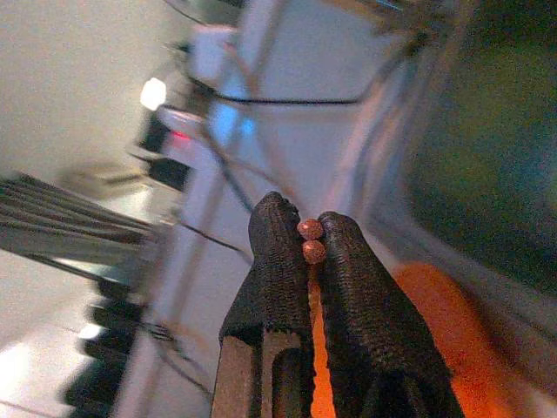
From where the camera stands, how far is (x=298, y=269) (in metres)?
0.073

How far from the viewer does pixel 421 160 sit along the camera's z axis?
0.380 metres

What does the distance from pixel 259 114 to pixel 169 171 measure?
0.599ft

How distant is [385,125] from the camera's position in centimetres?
45.9

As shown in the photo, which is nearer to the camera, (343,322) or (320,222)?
(343,322)

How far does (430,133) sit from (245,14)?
0.265m

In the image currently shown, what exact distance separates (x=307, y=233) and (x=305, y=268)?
0.017 metres

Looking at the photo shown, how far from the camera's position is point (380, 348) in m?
0.058

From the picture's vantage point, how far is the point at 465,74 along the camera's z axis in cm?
37.4

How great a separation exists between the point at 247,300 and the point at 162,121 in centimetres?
48.3

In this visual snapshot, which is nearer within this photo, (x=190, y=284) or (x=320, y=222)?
(x=320, y=222)

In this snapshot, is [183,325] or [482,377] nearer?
[482,377]

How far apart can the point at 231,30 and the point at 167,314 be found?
39.9 centimetres

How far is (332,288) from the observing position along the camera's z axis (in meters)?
0.076

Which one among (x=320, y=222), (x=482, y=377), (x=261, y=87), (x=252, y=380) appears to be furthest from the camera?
(x=261, y=87)

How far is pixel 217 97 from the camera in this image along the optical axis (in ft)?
1.467

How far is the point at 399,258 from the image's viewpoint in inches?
12.76

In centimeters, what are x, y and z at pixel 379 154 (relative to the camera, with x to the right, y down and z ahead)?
(13.3, -7.8, 46.3)

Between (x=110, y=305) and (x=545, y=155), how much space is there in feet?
2.129

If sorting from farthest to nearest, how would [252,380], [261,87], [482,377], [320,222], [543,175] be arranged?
[261,87]
[543,175]
[482,377]
[320,222]
[252,380]

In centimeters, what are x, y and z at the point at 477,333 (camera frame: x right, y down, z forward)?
(10.8, 6.5, 18.9)

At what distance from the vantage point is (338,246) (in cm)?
8.1

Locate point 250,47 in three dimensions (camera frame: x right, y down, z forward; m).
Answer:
(-0.035, -0.209, 0.438)
